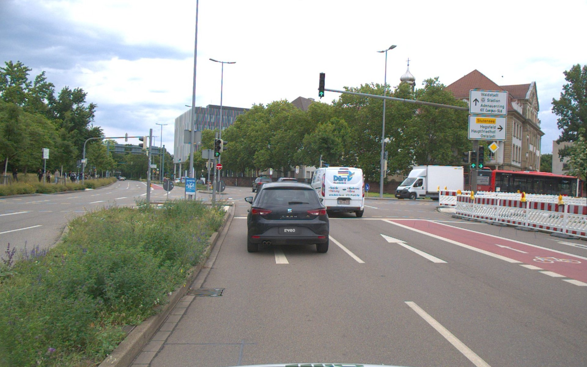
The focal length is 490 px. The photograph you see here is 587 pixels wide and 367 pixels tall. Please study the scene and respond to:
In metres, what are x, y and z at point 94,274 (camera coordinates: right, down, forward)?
(-2.09, 0.92, 5.06)

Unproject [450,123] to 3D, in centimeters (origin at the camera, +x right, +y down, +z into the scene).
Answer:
(2435, -874, 7914)

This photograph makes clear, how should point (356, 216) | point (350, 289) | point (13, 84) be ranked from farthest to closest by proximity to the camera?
point (13, 84), point (356, 216), point (350, 289)

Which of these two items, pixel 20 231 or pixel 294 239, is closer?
pixel 294 239

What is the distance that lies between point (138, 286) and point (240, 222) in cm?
1276

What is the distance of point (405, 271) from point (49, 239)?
26.9 feet

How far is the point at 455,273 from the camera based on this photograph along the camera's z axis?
855 cm

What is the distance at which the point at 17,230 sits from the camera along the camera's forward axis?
43.2 feet

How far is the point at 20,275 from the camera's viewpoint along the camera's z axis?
6000 millimetres

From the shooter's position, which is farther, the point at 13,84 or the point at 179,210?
the point at 13,84

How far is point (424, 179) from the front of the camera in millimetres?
45646

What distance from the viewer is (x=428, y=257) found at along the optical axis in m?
10.2

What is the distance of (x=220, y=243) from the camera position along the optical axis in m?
12.1

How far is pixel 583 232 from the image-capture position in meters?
15.1

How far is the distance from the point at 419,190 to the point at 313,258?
3715 centimetres

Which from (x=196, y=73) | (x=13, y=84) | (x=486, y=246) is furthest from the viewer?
(x=13, y=84)

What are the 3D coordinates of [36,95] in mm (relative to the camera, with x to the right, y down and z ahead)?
(-35639, -11045, 67182)

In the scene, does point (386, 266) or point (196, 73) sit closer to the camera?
point (386, 266)

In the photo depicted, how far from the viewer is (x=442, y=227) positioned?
672 inches

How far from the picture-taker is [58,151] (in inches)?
1711

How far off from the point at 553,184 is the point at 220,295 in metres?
47.2

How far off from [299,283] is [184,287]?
2.29m

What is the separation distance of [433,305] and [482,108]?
19.8 meters
